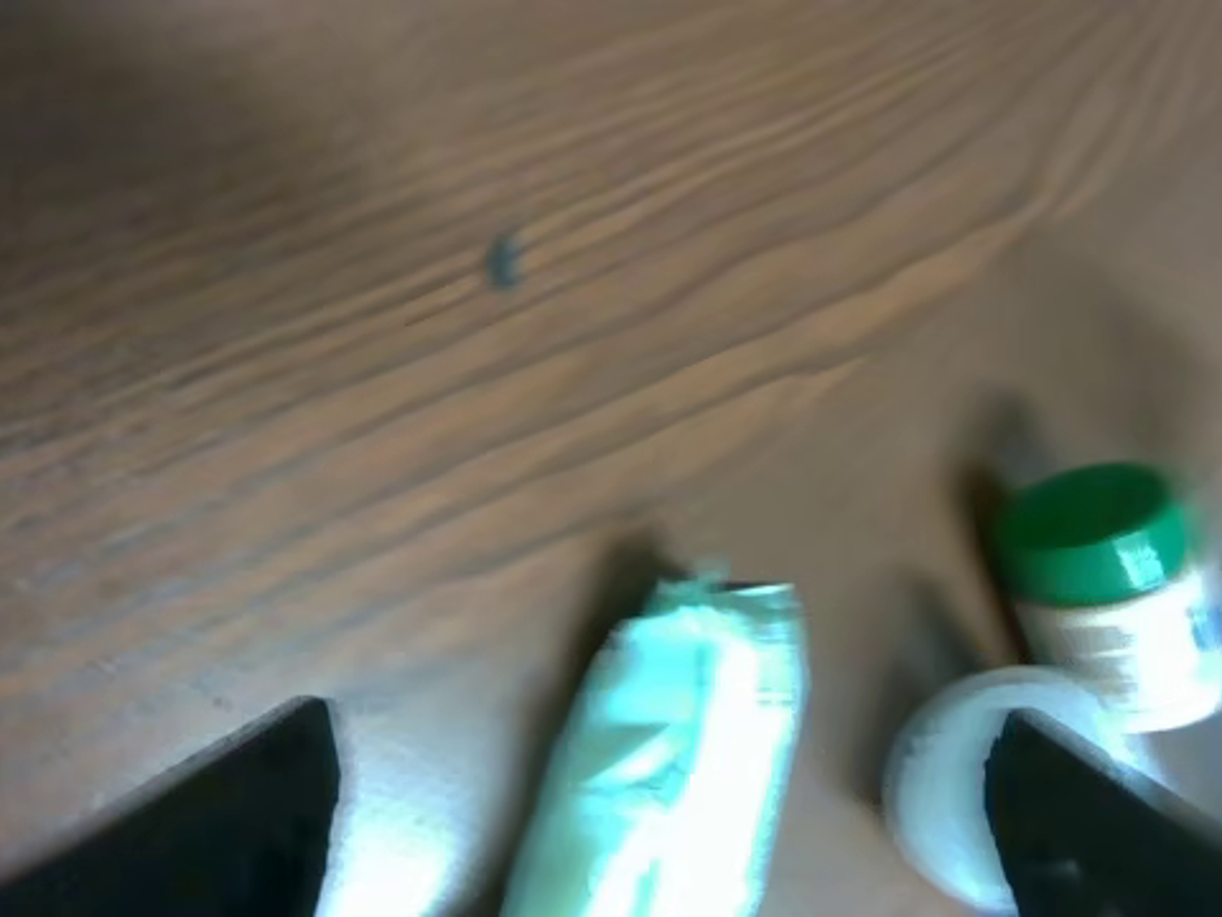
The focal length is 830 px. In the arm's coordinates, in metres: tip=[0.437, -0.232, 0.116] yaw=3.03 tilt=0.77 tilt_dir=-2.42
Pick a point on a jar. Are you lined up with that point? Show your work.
Jar: pixel (1111, 576)
Spot straight below the gripper: (364, 632)
Error right in the picture: about 0.238 m
Error up in the picture: about 0.012 m
Picture right, in the arm's axes = (cos(yaw), sin(yaw)) = (cos(3.03), sin(3.03)) = (-0.994, 0.111)
Picture up, in the arm's axes = (-sin(yaw), cos(yaw)) = (-0.111, -0.994)
Move = error right * picture right + error up * picture up = 0.238 * (-0.994, 0.111) + 0.012 * (-0.111, -0.994) = (-0.238, 0.014) m
Target = tip + move = (0.437, -0.232) + (-0.238, 0.014) = (0.199, -0.218) m
Length of the move = sqrt((-0.238)^2 + 0.014^2) = 0.238 m
Lined up (within 0.02 m)? 0.238 >= 0.02, so no
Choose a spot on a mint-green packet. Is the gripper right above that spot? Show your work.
Mint-green packet: pixel (663, 788)
Spot straight below the gripper: (364, 632)
Error right in the picture: about 0.068 m
Error up in the picture: about -0.040 m
Picture right, in the arm's axes = (cos(yaw), sin(yaw)) = (cos(3.03), sin(3.03)) = (-0.994, 0.111)
Picture up, in the arm's axes = (-sin(yaw), cos(yaw)) = (-0.111, -0.994)
Move = error right * picture right + error up * picture up = 0.068 * (-0.994, 0.111) + (-0.040) * (-0.111, -0.994) = (-0.063, 0.047) m
Target = tip + move = (0.437, -0.232) + (-0.063, 0.047) = (0.374, -0.185) m
Length of the move = sqrt((-0.063)^2 + 0.047^2) = 0.079 m
Lined up (within 0.02 m)? 0.079 >= 0.02, so no
